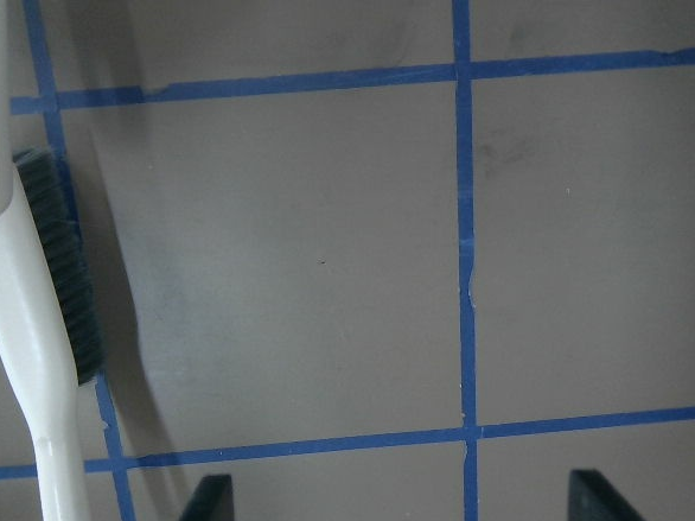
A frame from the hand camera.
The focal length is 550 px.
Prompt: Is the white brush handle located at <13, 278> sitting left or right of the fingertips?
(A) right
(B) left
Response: (B) left

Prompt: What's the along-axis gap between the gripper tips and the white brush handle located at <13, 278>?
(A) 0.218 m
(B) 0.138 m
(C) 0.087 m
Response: (B) 0.138 m

